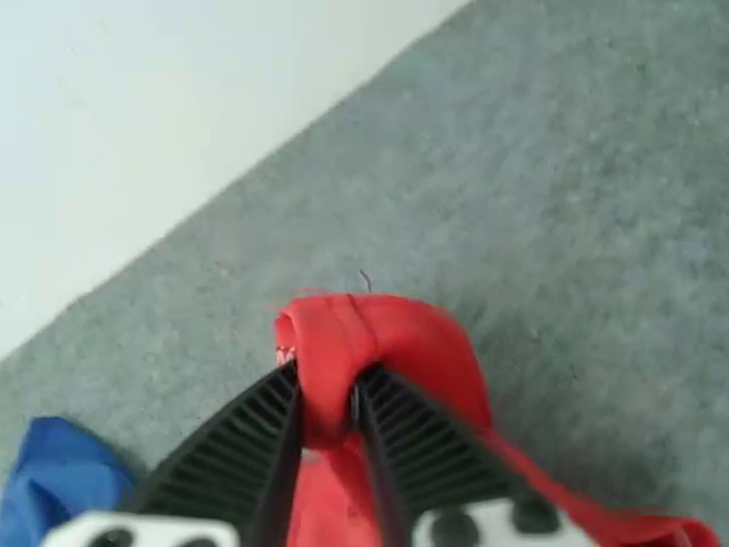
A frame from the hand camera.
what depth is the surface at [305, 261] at 42.2 centimetres
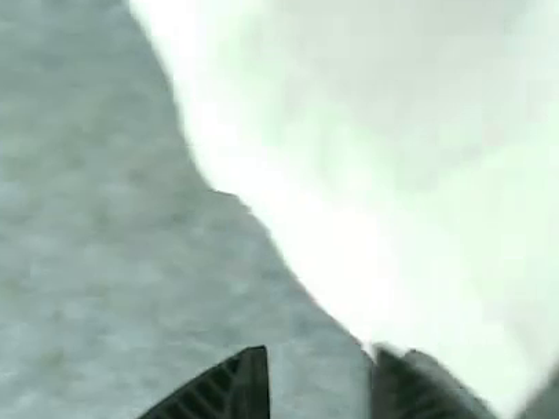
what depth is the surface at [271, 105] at 18.5 centimetres
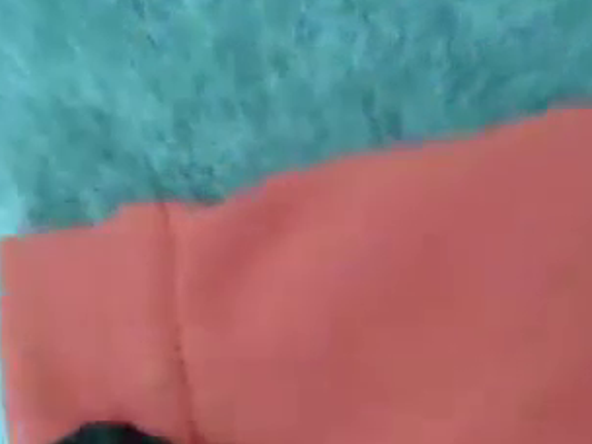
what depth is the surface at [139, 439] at 12.5 centimetres
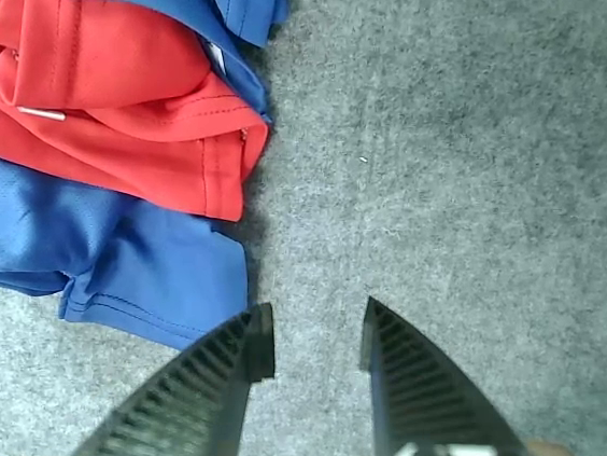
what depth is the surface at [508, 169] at 22.3 centimetres
